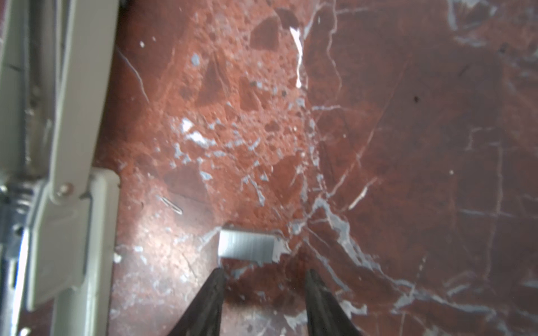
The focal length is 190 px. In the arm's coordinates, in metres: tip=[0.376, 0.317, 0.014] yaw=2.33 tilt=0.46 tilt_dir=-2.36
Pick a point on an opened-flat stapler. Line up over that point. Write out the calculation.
Opened-flat stapler: pixel (73, 140)
Going straight down, the gripper lands at: (260, 273)
Gap right in the picture ≈ -0.070 m
Gap up in the picture ≈ 0.061 m
Picture right, in the arm's axes = (cos(yaw), sin(yaw)) = (cos(2.33), sin(2.33)) = (-0.688, 0.725)
Picture up, in the arm's axes = (-sin(yaw), cos(yaw)) = (-0.725, -0.688)
Move = gap right · picture right + gap up · picture up = -0.070 · (-0.688, 0.725) + 0.061 · (-0.725, -0.688) = (0.004, -0.093) m
Goal = tip + move = (0.376, 0.317) + (0.004, -0.093) = (0.380, 0.224) m
Distance to move = √(0.004² + (-0.093)²) = 0.093 m
Already lined up (within 0.02 m)? 0.093 ≥ 0.02, so no
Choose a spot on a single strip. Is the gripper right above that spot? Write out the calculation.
Single strip: pixel (246, 246)
Going straight down, the gripper lands at: (260, 273)
Gap right in the picture ≈ -0.007 m
Gap up in the picture ≈ 0.013 m
Picture right, in the arm's axes = (cos(yaw), sin(yaw)) = (cos(2.33), sin(2.33)) = (-0.688, 0.725)
Picture up, in the arm's axes = (-sin(yaw), cos(yaw)) = (-0.725, -0.688)
Move = gap right · picture right + gap up · picture up = -0.007 · (-0.688, 0.725) + 0.013 · (-0.725, -0.688) = (-0.005, -0.014) m
Goal = tip + move = (0.376, 0.317) + (-0.005, -0.014) = (0.371, 0.303) m
Distance to move = √((-0.005)² + (-0.014)²) = 0.015 m
Lined up (within 0.02 m)? 0.015 < 0.02, so yes
